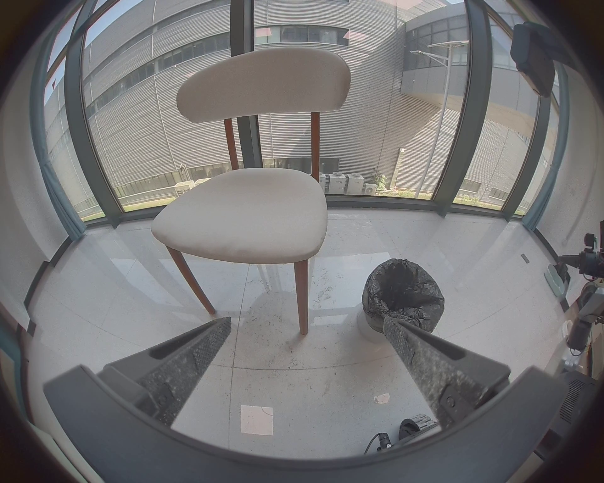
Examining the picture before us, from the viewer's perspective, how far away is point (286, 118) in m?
0.801

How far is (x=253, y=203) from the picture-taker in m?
0.320

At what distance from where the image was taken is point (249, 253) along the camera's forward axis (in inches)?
9.34

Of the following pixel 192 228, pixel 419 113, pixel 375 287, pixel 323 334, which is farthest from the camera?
pixel 419 113

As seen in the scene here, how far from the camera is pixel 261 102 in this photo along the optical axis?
0.341 metres

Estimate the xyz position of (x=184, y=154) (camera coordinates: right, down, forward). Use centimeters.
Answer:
(-75.3, -55.6, 82.9)

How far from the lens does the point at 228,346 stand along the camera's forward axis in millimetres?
483

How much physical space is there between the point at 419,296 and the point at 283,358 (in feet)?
1.535

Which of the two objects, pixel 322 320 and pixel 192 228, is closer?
pixel 192 228

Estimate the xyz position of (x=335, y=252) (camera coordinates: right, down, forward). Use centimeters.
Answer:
(17.0, 5.7, 82.1)

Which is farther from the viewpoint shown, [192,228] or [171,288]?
[171,288]

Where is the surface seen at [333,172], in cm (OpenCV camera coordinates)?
(21.1, -46.1, 103.4)

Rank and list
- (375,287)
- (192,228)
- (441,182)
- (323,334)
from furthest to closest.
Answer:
(441,182) > (323,334) > (375,287) > (192,228)

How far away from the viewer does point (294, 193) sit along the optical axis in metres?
0.355

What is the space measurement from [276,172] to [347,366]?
65.3 centimetres

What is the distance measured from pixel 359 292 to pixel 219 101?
0.818 m

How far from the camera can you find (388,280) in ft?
1.509

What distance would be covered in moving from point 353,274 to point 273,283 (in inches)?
14.17

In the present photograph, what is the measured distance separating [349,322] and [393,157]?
3.503 feet

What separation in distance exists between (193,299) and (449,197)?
177.7cm

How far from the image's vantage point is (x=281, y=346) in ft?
1.631

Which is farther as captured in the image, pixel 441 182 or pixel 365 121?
pixel 441 182

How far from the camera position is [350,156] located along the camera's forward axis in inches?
37.81
